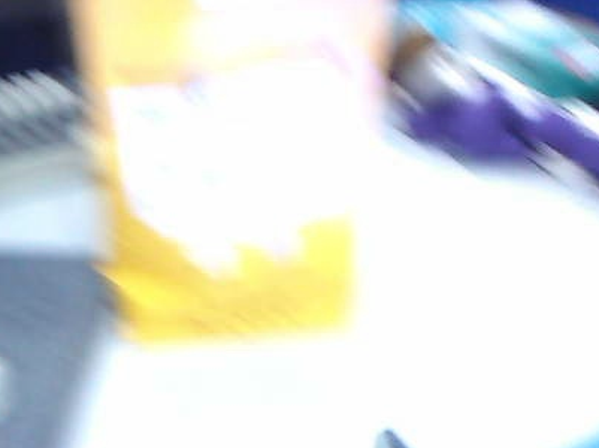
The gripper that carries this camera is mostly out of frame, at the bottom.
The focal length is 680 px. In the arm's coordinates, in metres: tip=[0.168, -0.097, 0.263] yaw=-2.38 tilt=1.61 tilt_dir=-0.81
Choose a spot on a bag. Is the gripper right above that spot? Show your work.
Bag: at (232, 106)
Spot straight below the gripper: below the image
Offset right in the image ≈ 0.012 m
Offset up in the image ≈ 0.256 m
Image right, in the arm's axes = (cos(yaw), sin(yaw)) = (cos(-2.38), sin(-2.38)) = (-0.724, -0.690)
Image up, in the arm's axes = (-sin(yaw), cos(yaw)) = (0.690, -0.724)
Move = offset right * image right + offset up * image up = 0.012 * (-0.724, -0.690) + 0.256 * (0.690, -0.724) = (0.168, -0.194) m
Goal = tip + move = (0.168, -0.097) + (0.168, -0.194) = (0.336, -0.291) m
Distance to move = sqrt(0.168^2 + (-0.194)^2) = 0.257 m
Lined up (within 0.02 m)? 0.257 >= 0.02, so no
